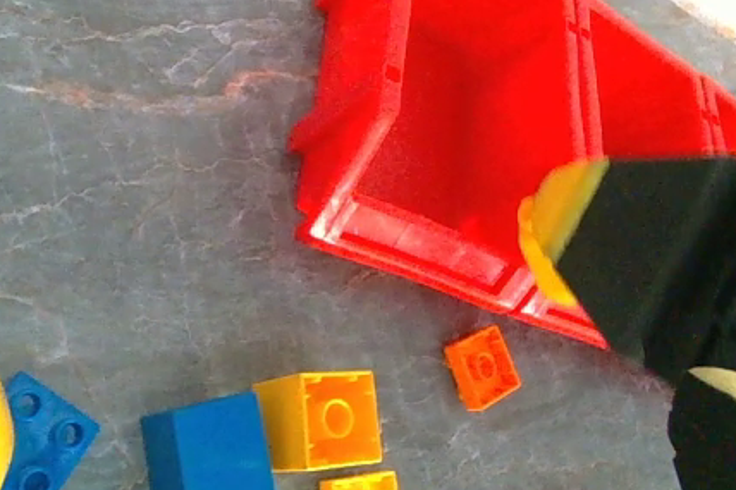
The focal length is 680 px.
Estimate the camera's range to the blue block at column 207, row 466. I need it in metres. -> 0.218
What is the two-direction offset between the gripper axis and the blue block at column 207, row 466? I need it in metres. -> 0.041 to the left / 0.113 down
For alignment with the yellow block at column 320, row 418, what lateral step should the arm take? I need it in metres. -> 0.005 to the left
